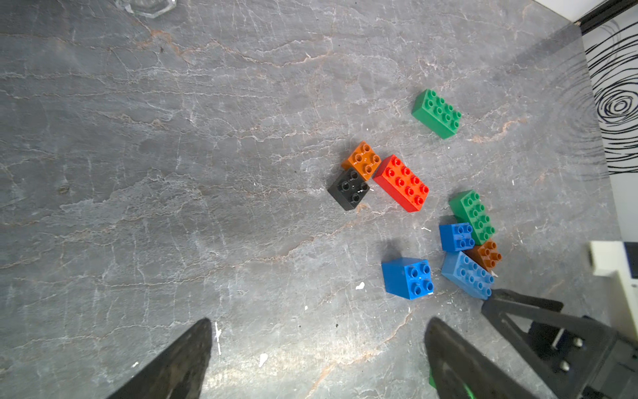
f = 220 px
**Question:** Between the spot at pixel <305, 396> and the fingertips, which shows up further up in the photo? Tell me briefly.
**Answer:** In the photo, the fingertips appear further up.

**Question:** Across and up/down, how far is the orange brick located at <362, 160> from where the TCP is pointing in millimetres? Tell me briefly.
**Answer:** Roughly 50 millimetres right and 16 millimetres up.

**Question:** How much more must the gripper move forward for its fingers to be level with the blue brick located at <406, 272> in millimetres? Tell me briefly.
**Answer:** 108 millimetres in the pointing direction.

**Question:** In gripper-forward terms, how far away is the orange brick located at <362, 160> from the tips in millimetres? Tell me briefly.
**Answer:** 175 millimetres forward.

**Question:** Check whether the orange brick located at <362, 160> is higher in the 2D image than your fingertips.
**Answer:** Yes.

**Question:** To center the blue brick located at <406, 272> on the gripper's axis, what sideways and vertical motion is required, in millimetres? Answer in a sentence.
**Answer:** Go 90 millimetres right and 72 millimetres down.

